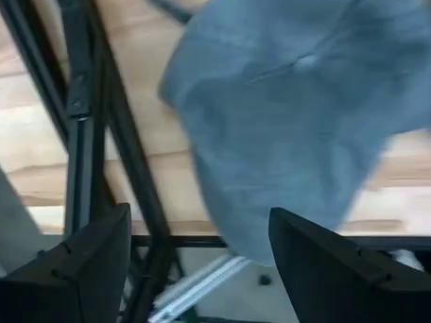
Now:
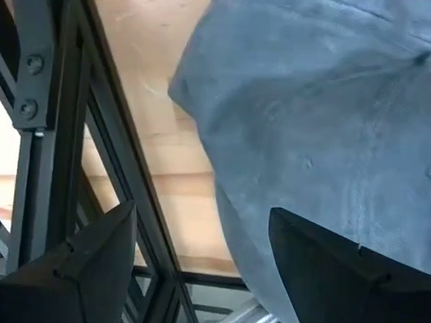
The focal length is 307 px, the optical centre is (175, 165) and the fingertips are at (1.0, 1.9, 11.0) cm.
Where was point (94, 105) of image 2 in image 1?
[111, 105]
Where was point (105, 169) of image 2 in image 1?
[117, 153]
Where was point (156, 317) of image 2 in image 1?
[150, 280]
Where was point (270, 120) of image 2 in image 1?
[220, 109]
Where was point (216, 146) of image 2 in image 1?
[193, 129]
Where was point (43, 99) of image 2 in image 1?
[86, 97]
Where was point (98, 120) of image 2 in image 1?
[114, 115]
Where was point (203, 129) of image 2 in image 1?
[184, 118]
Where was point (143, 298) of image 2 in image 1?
[141, 262]
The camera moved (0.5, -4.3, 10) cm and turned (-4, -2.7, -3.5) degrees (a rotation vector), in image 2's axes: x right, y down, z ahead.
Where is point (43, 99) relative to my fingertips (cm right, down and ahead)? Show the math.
Same point in image 1: (86, 97)
Lens distortion: small
Corrected for the turn = (86, 97) rotated by (4, 2.7, 3.5) degrees = (105, 70)
Disparity in x = 105 - 43 = 62 px
Pixels from centre = 105 - 175 = -70 px
Depth = (focal length * move right - pixels from centre * move ahead) / disparity = (307 * 0.5 - (-70) * 10) / 62 = (153.5 - (-700)) / 62 = 853.5 / 62 = 13.8 cm
Right of the camera = (x - centre x) * depth / focal length = (43 - 175) * 13.8 / 307 = -5.9 cm
Down from the camera = (y - centre y) * depth / focal length = (99 - 165) * 13.8 / 307 = -3.0 cm
From the fingertips = (right, down, depth) - fingertips = (-5.9, -3.0, 13.8) - (1.0, 1.9, 11.0) = (-6.9, -4.9, 2.8) cm
Between the fingers? no
